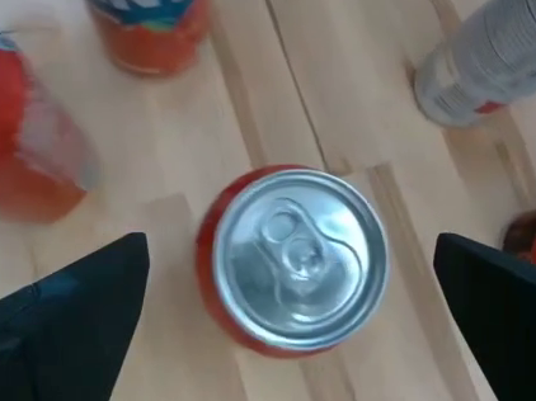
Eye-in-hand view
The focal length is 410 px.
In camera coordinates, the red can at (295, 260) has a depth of 12.2 cm.
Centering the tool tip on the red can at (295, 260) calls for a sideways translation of 0.1 cm to the left.
